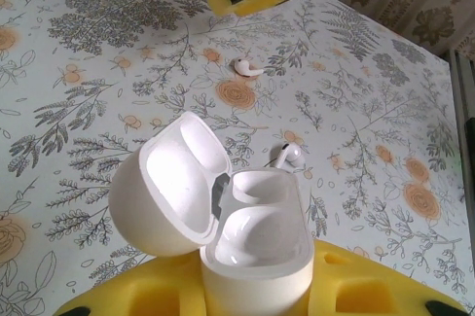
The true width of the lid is 0.02 metres.
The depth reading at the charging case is 0.07 metres.
